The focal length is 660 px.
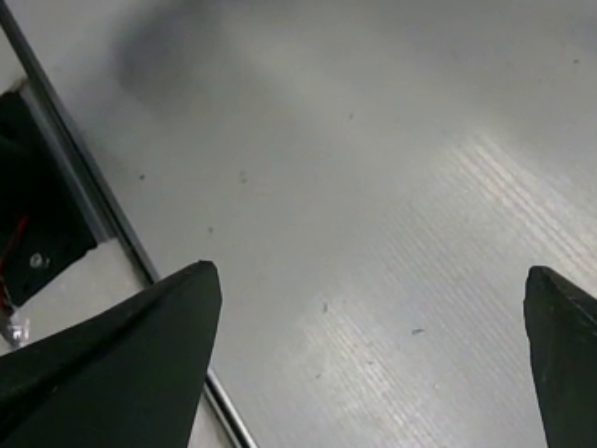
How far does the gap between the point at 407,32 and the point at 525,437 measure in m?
0.261

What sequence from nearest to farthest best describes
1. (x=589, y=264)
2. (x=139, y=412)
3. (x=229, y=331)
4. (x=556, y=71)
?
1. (x=139, y=412)
2. (x=589, y=264)
3. (x=556, y=71)
4. (x=229, y=331)

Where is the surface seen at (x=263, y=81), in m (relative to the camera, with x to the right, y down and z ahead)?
(-0.024, -0.102, 0.471)

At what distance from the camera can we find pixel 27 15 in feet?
2.131

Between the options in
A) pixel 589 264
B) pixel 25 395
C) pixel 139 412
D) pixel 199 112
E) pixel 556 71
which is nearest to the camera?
pixel 25 395

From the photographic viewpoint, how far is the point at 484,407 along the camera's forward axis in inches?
12.56

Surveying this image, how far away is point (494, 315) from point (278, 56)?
0.248m

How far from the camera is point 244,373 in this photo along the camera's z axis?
39.3 centimetres

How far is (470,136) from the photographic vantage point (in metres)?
0.375

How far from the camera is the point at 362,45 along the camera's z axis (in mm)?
440

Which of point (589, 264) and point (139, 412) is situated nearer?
point (139, 412)

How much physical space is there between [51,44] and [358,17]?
30.8 cm

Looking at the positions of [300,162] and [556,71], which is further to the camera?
[300,162]

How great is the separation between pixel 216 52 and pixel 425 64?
0.174m

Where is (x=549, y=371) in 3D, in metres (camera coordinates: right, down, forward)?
(0.047, 0.028, 0.119)

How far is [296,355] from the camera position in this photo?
0.381 meters

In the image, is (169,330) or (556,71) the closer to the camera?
(169,330)

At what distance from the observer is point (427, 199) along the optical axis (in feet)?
1.230

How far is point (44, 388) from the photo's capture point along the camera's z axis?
85mm

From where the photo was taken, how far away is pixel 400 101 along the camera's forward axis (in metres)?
0.408

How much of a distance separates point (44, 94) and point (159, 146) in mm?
154

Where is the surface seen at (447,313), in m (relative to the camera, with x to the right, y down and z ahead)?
(0.080, 0.048, 0.345)
